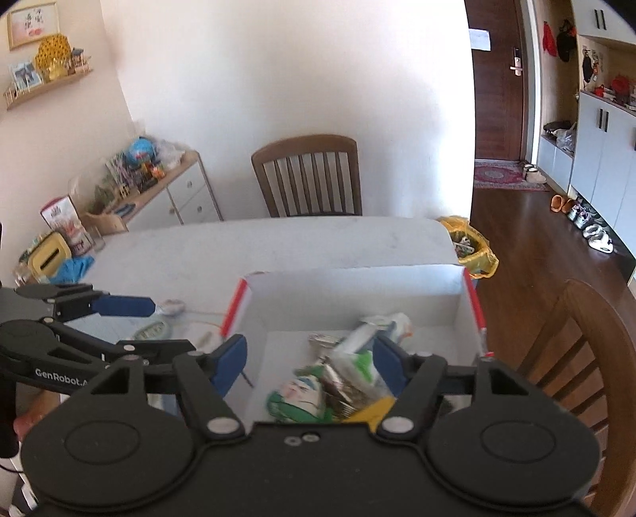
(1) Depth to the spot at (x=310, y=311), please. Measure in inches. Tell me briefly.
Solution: 15.7 in.
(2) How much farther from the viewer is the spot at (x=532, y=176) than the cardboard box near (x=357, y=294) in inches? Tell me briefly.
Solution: The gap is 65.6 in.
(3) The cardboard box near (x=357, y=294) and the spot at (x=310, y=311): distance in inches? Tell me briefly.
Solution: 2.8 in or so.
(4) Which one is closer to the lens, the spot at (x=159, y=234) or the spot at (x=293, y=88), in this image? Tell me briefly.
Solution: The spot at (x=159, y=234) is closest.
